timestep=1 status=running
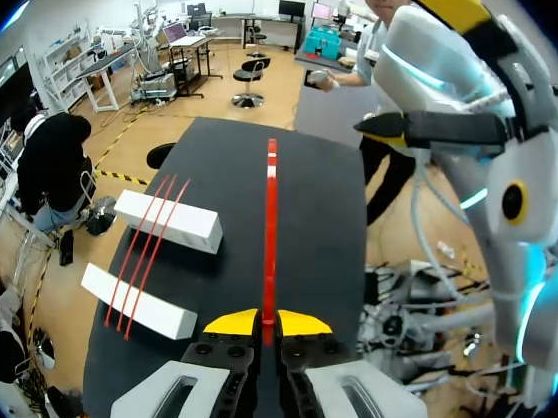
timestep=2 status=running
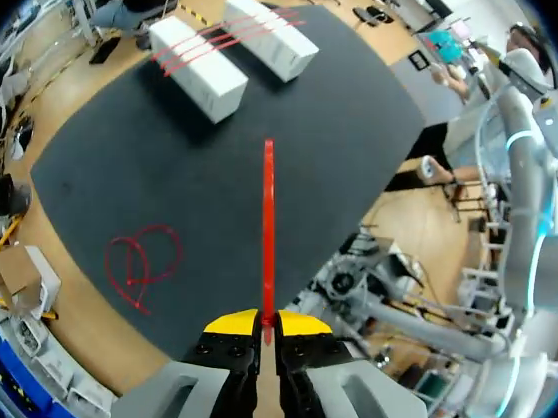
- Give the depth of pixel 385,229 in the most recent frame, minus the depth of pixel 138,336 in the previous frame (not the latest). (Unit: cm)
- 121.4 cm.
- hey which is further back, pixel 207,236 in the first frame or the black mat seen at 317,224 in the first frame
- The black mat seen at 317,224 in the first frame.
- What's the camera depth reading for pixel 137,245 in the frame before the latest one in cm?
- 48.4 cm.
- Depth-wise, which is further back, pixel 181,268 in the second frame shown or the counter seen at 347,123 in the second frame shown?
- The counter seen at 347,123 in the second frame shown.
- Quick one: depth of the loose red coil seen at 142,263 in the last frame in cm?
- 34.0 cm.
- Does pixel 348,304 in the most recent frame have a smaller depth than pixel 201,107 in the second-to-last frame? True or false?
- True.
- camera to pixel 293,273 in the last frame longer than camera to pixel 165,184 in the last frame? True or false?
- True.
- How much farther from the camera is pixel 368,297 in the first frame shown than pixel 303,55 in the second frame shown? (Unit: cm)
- 73.7 cm.
